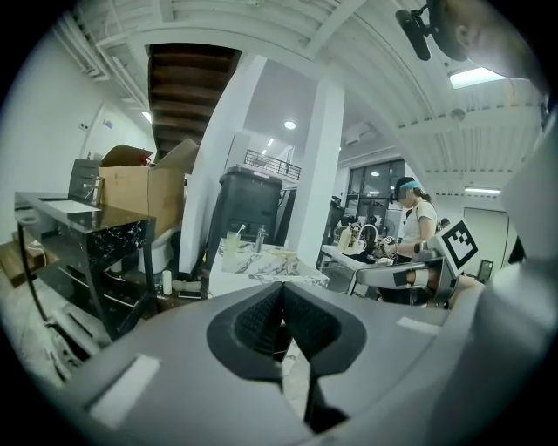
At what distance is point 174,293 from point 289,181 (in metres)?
5.314

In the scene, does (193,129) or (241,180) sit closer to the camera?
(241,180)

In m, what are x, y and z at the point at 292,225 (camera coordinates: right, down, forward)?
(0.102, 0.030, 1.080)

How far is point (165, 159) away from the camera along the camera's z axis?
1.784 ft

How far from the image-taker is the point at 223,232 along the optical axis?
1.000 metres

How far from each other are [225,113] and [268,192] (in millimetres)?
756

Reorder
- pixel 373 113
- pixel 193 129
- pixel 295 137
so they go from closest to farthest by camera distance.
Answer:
pixel 193 129 → pixel 373 113 → pixel 295 137

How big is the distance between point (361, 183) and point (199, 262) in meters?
7.000

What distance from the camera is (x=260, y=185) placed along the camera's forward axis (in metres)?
1.075

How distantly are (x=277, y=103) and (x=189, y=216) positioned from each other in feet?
15.840

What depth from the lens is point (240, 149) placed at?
1.843 meters

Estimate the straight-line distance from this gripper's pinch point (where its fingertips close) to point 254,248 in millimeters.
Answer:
687

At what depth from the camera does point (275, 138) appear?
4827mm

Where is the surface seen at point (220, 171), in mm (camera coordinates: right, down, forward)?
(-745, -628, 1491)

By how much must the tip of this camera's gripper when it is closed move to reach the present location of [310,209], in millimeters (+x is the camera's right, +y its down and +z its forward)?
(212, -141, 818)

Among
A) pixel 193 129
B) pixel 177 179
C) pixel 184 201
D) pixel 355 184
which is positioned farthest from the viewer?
pixel 355 184

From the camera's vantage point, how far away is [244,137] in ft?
6.061

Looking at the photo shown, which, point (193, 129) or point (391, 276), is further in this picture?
point (193, 129)

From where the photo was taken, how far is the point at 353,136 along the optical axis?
428.6cm

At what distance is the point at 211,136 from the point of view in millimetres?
815

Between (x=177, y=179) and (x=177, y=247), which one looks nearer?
(x=177, y=179)

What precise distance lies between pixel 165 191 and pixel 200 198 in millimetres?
264

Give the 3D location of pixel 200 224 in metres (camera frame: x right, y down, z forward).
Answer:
(-0.698, 0.024, 1.042)

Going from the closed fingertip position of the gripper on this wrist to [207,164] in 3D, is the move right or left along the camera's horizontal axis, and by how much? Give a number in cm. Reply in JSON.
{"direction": "left", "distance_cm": 54.0}

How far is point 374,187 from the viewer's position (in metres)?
5.112

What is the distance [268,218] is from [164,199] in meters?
0.806

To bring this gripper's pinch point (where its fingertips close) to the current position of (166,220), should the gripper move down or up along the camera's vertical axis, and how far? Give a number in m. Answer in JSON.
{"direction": "up", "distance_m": 0.059}
